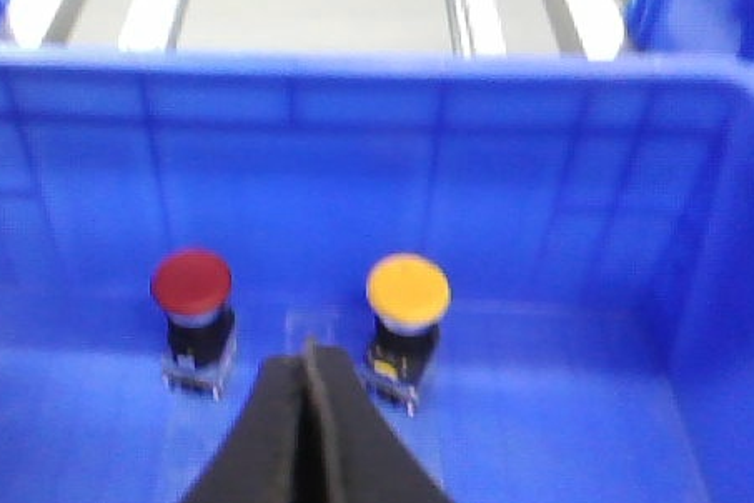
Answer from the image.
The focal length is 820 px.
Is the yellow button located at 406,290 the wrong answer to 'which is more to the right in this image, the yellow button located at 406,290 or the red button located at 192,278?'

no

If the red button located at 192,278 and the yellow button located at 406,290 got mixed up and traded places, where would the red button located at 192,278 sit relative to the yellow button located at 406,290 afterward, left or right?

right

